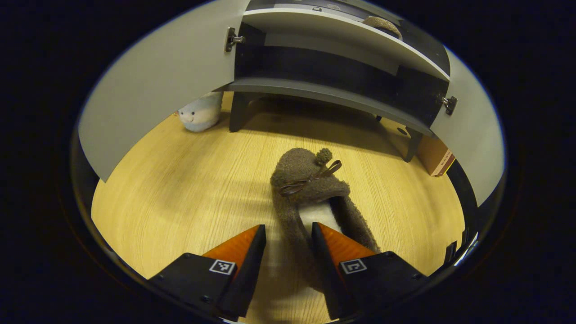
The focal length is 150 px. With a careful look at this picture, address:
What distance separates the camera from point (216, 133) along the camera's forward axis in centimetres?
29.4

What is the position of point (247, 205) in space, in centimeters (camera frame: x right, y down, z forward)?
(-5.7, 6.6, 18.8)

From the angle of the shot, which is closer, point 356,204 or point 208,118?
point 356,204

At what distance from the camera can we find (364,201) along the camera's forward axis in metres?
0.208

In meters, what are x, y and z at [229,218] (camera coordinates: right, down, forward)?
(-0.078, 0.083, 0.170)

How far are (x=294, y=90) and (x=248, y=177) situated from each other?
6.79 inches

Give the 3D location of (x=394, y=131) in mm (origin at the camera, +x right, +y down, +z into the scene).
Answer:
(409, -146, 429)

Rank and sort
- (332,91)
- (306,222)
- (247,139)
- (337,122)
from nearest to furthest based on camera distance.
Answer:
(306,222)
(332,91)
(247,139)
(337,122)

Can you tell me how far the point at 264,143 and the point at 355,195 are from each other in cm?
20.3

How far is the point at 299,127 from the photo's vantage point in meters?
0.339

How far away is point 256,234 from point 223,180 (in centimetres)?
12.4

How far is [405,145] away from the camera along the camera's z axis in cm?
36.8

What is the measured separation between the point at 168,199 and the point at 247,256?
0.602ft

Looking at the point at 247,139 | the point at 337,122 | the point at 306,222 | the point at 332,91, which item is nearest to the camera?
the point at 306,222

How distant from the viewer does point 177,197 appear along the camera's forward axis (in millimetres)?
175

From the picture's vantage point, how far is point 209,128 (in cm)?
30.3

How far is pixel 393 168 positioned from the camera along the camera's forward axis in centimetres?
27.2

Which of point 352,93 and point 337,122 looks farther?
point 337,122

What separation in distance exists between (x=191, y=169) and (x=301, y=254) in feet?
0.763

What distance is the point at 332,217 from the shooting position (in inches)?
6.90

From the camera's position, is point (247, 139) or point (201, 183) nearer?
point (201, 183)

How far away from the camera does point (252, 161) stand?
248 mm

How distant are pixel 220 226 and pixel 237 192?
0.205 ft
